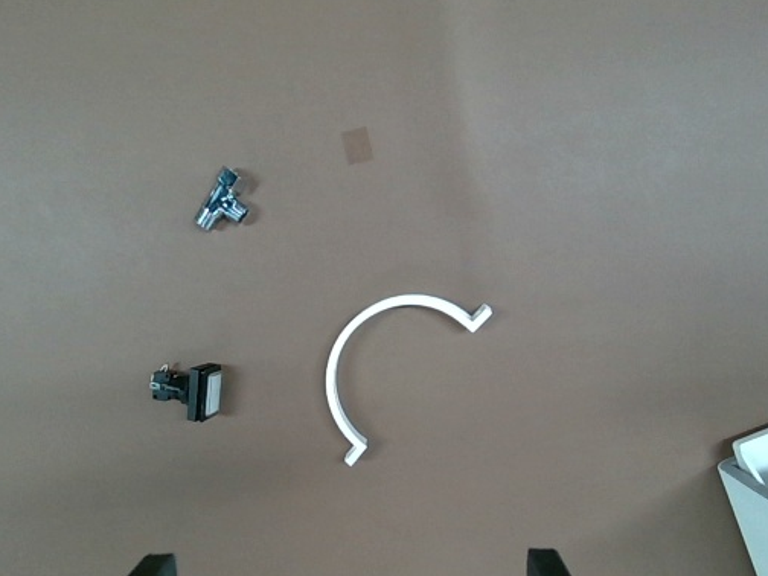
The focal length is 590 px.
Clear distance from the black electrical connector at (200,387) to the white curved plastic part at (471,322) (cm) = 9.9 centimetres
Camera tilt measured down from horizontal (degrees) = 87 deg
